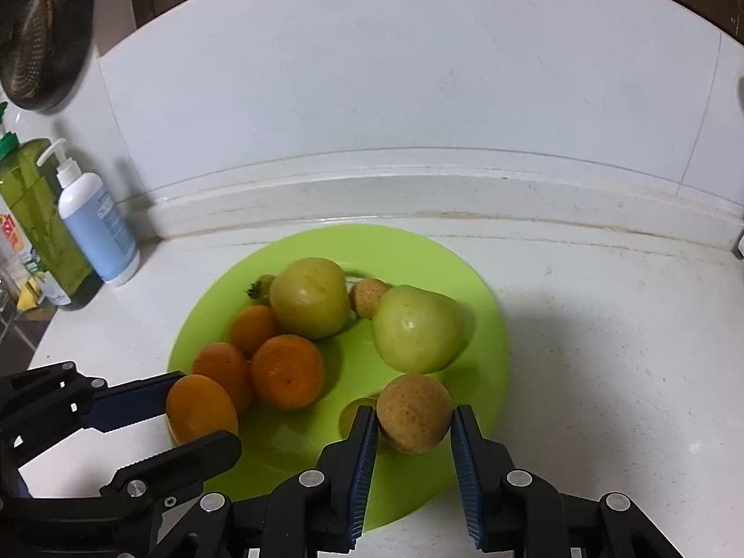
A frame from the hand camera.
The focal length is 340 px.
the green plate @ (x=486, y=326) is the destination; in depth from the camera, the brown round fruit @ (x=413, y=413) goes farther
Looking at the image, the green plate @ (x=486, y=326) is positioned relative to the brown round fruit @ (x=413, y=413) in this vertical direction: up.
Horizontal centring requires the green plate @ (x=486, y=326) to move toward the left.
